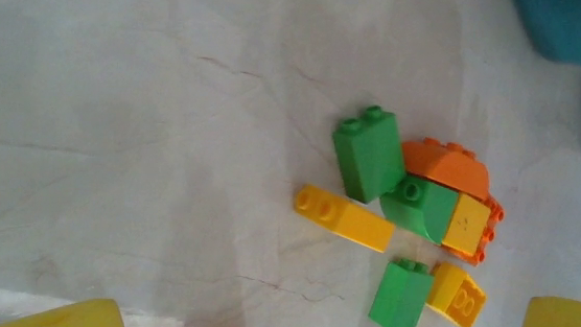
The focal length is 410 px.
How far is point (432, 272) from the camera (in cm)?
29.0
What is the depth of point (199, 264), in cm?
17.6
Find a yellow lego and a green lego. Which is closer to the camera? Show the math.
Yellow lego: pixel (330, 210), depth ≈ 17.8 cm
Green lego: pixel (368, 146), depth ≈ 20.2 cm
Comparison: 17.8 < 20.2
Answer: yellow lego
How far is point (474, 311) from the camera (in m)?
0.298
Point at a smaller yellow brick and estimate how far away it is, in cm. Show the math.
Pixel: (467, 223)
Edge pixels: (458, 249), (476, 200)
Size in the image = sqrt((476 - 458)^2 + (249 - 200)^2) = 52 px
Actual size ≈ 3.1 cm
Distance from the camera = focal length * actual size / size in the image = 410 * 3.1 / 52 = 24.4 cm
